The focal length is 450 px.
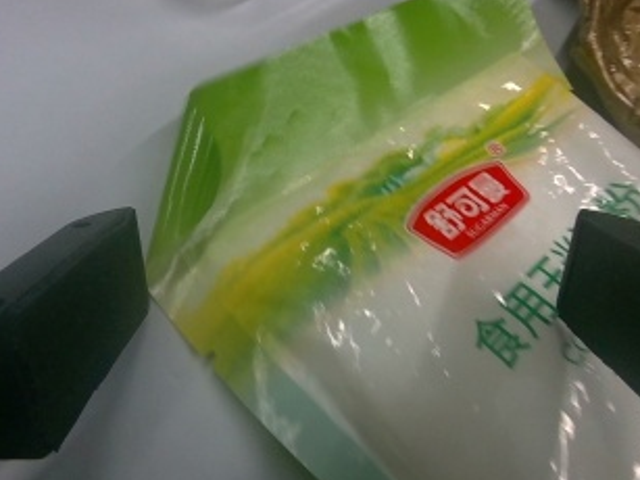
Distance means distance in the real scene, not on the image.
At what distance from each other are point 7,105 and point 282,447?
4.01 inches

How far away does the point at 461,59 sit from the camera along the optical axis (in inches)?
5.61

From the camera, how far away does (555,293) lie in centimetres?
10.4

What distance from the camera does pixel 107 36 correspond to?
4.97 inches

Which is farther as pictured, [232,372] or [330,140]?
[330,140]

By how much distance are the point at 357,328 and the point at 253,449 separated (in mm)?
33

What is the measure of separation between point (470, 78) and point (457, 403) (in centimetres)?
9.8

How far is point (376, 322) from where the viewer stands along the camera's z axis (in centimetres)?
10.4

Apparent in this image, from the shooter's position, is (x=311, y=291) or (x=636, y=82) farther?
(x=636, y=82)

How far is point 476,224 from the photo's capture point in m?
0.12

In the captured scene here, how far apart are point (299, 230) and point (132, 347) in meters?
0.04

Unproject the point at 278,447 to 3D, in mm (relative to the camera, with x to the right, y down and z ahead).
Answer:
(-9, 43, 94)

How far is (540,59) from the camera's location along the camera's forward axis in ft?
0.48

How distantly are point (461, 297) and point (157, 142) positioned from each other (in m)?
0.09

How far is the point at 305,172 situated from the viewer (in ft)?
0.39

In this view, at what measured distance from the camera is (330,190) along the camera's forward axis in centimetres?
11.7

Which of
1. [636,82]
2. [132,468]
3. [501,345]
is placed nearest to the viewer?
[132,468]

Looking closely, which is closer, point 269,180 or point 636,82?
point 269,180

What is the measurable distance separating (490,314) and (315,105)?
7.2cm

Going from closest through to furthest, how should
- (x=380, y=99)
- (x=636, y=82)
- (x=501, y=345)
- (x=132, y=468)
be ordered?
1. (x=132, y=468)
2. (x=501, y=345)
3. (x=380, y=99)
4. (x=636, y=82)

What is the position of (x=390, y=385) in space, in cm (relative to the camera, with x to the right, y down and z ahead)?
(1.6, 3.2, 9.9)

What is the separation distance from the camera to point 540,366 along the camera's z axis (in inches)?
4.27

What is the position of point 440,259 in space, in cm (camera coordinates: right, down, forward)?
(3.1, 0.5, 11.5)
